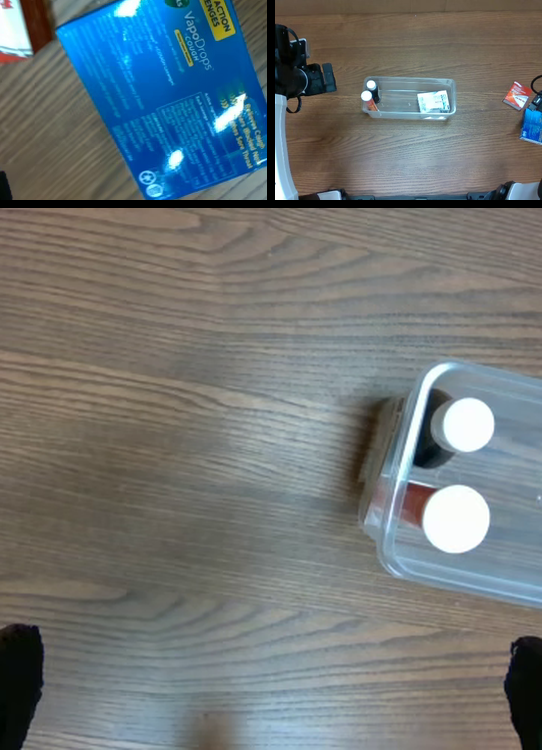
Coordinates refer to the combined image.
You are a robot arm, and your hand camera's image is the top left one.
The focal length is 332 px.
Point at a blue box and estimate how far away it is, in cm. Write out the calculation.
Location: (170, 81)
Endpoints: (99, 113), (251, 58)
Apparent span = sqrt((251 - 99)**2 + (113 - 58)**2) = 162 px
Actual span ~ 8.0 cm
Depth = focal length * actual span / apparent span = 332 * 8.0 / 162 = 16.4 cm
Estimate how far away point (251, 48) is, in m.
0.185
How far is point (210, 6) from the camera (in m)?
0.149
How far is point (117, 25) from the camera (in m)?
0.153
